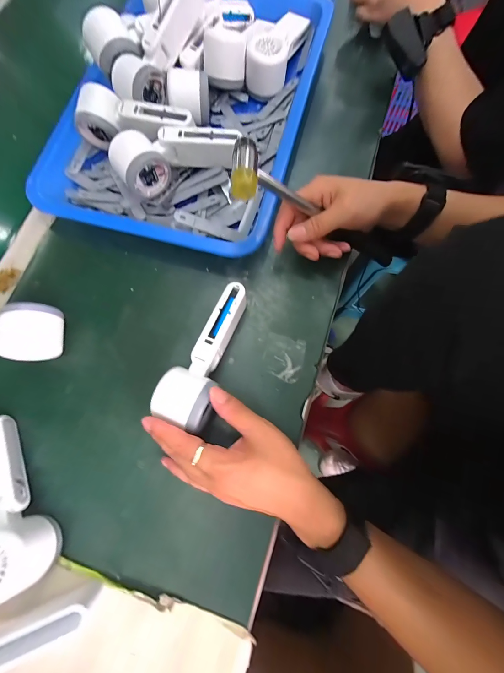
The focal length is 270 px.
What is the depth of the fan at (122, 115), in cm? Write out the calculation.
Opposite edges: (79, 90), (193, 125)
Real span ≈ 15.8 cm
Span in pixels = √((193 - 79)² + (125 - 90)²) = 119 px
Depth = focal length × real span / span in pixels = 270 × 15.8 / 119 = 35.8 cm
